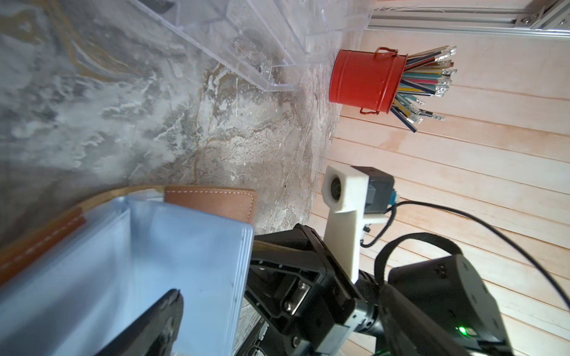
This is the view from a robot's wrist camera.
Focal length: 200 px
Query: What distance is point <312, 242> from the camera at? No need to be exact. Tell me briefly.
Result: Approximately 18 cm.
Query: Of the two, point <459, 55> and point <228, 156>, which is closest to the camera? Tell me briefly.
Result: It looks like point <228, 156> is nearer.
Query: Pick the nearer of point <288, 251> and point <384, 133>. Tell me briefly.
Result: Pretty sure it's point <288, 251>.
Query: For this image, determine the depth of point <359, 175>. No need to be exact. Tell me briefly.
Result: Point <359, 175> sits about 15 cm away.
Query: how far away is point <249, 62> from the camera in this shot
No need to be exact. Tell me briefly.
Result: I'd say 15 cm.
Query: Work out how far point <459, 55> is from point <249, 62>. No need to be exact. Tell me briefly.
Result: ~67 cm
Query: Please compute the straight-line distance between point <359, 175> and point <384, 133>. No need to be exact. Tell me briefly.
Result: ~55 cm
